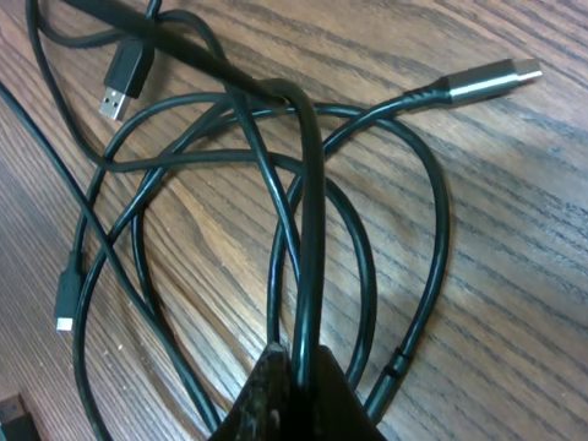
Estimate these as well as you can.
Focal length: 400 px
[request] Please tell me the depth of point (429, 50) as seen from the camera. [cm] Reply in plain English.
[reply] Roughly 14.3 cm.
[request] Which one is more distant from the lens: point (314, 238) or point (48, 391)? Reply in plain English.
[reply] Point (48, 391).
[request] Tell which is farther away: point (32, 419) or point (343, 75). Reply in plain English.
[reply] Point (32, 419) is farther.
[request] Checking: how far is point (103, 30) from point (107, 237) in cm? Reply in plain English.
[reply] Roughly 11.1 cm in a straight line.
